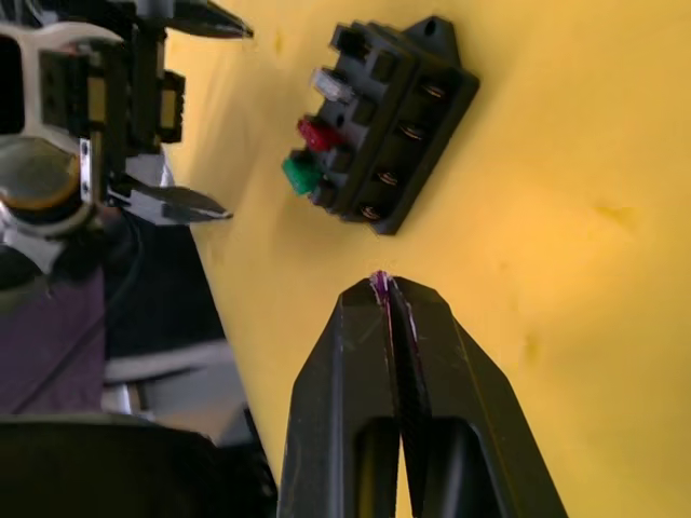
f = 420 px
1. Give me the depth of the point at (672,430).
9.3 centimetres
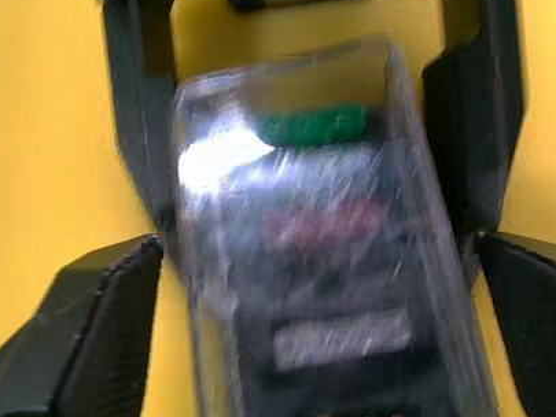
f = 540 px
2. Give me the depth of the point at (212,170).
9.9 centimetres
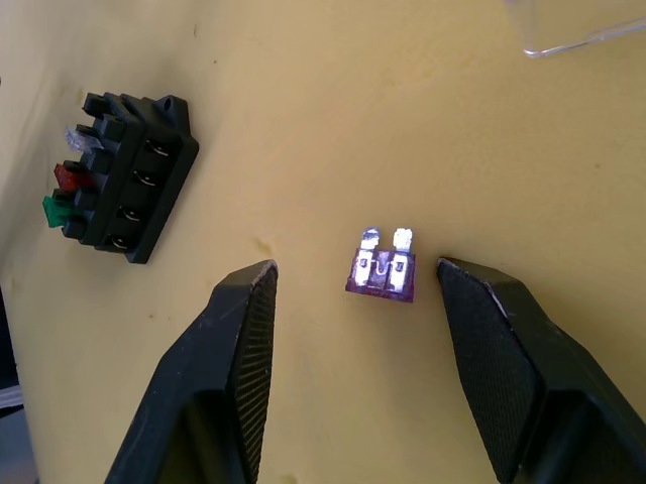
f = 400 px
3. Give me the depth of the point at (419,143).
10.3 centimetres
